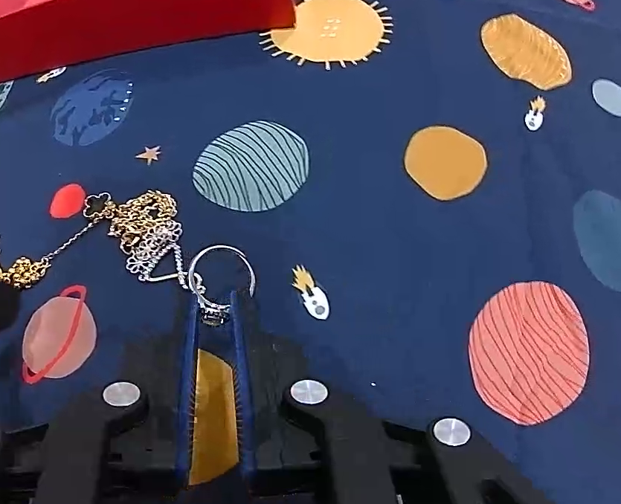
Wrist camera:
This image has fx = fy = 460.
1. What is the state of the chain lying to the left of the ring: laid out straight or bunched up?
Bunched up
2. What is the distance between the camera and the navy planet-print bedspread at (x=435, y=79)? Use meters.
0.200 m
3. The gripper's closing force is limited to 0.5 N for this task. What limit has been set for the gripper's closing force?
0.5 N
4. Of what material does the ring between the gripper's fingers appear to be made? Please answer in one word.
Metal
5. which one closer to camera, the spot at pixel (x=158, y=38) or the spot at pixel (x=158, y=175)?
the spot at pixel (x=158, y=175)
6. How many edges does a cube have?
Twelve edges
7. How far back is the red tray at (x=137, y=4) relative to the spot at pixel (x=480, y=405), as seen by the camera? Use meters.
0.069 m
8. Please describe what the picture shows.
A black gripper with blue-edged fingers is positioned at a silver-coloured ring, beside gold- and silver-coloured chains on a dark blue cloth printed with planets and rockets, with a red object at the upper left.
9. The spot at pixel (x=320, y=363) — depth? Use meters.
0.147 m
